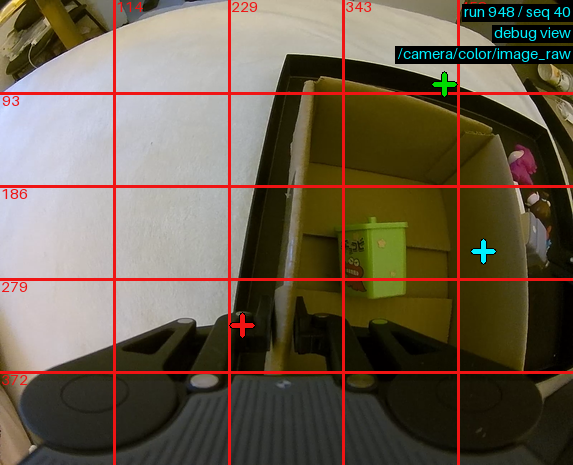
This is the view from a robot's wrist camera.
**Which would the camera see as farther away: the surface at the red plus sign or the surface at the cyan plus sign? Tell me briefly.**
The surface at the cyan plus sign.

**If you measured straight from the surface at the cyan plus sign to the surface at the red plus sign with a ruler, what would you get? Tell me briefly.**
Roughly 0.179 meters in a straight line.

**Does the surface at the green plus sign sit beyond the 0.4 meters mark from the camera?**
Nope

